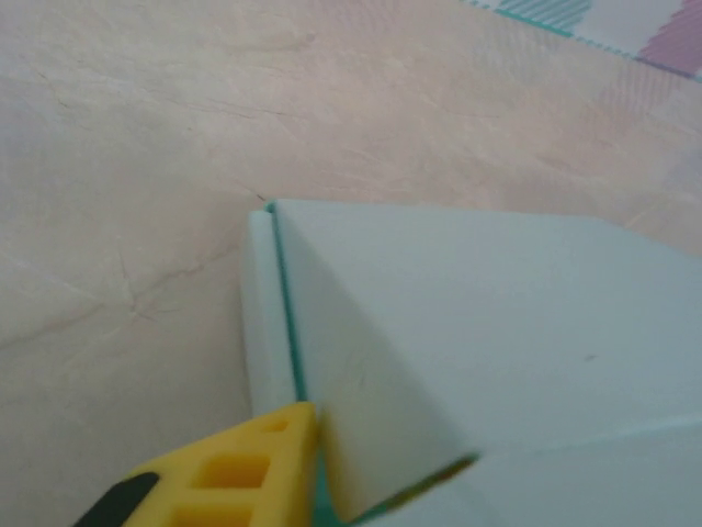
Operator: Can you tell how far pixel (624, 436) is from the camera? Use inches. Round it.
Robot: 3
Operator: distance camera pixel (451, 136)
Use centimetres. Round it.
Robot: 25
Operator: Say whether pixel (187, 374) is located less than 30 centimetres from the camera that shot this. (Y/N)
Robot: Y
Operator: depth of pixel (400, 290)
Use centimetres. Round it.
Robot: 10
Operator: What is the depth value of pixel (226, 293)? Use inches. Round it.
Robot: 6
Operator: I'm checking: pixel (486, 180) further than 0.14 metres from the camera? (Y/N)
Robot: Y
